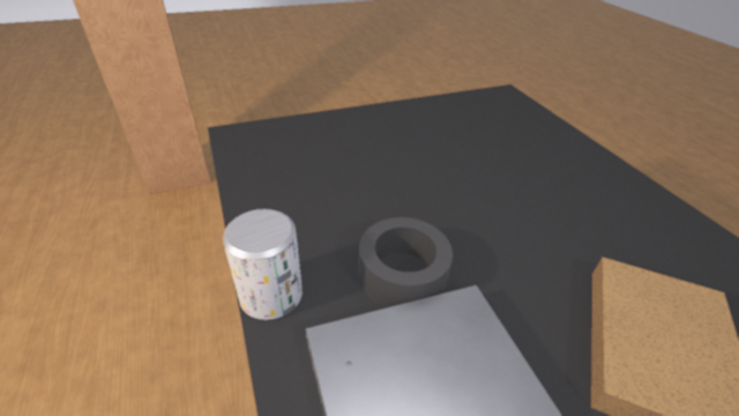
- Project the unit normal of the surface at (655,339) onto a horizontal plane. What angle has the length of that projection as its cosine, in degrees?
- 90°
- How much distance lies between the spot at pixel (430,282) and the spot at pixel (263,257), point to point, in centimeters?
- 18.6 cm
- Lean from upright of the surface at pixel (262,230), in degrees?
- 90°
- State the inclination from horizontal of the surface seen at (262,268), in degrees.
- 90°
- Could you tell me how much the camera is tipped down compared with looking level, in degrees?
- 40°
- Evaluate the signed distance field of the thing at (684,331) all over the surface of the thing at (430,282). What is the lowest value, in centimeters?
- 17.3 cm
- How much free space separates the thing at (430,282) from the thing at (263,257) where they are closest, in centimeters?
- 7.3 cm
